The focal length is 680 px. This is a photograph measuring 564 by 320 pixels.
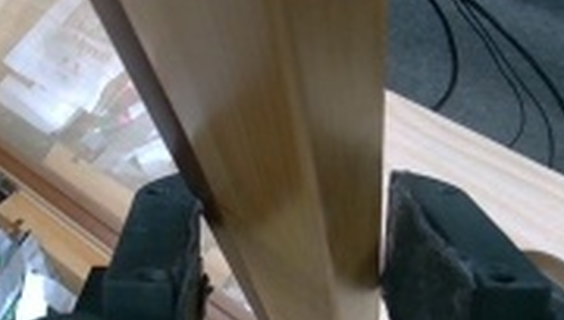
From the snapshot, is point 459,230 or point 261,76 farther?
point 459,230

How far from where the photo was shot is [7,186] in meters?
0.273

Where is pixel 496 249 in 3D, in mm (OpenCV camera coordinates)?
(25, 10, 81)

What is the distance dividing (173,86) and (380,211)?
35mm

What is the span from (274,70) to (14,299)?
0.656ft

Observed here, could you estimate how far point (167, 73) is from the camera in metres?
0.074

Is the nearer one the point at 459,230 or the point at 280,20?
the point at 280,20

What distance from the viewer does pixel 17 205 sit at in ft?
0.870

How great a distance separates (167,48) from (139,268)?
2.4 centimetres

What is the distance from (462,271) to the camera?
0.250 ft

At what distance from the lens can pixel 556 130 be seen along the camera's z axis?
4.593 ft

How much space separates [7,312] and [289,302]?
5.86 inches

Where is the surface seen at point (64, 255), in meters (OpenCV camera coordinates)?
(-0.082, 0.036, 0.250)

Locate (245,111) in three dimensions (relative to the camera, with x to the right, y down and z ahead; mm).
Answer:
(-4, -5, 70)

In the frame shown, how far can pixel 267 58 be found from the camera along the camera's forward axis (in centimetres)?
6.1

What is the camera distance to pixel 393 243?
0.101 metres

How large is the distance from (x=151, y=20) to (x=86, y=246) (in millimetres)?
202

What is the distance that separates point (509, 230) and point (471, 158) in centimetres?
5.5

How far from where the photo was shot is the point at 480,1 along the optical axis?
5.583 feet

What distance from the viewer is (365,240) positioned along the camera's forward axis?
0.095m
